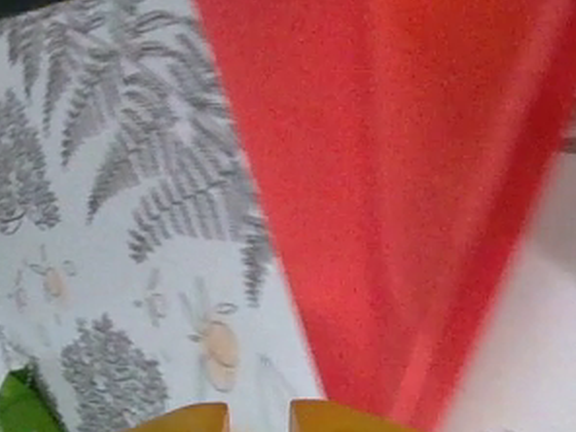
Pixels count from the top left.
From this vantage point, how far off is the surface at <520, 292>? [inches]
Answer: 4.7 inches.
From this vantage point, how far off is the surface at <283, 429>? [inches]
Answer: 6.6 inches.
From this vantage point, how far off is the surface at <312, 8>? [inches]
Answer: 5.2 inches.
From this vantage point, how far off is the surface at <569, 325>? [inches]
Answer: 4.5 inches.
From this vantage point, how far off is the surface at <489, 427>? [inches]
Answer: 5.0 inches.
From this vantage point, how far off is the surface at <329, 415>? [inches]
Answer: 3.4 inches.
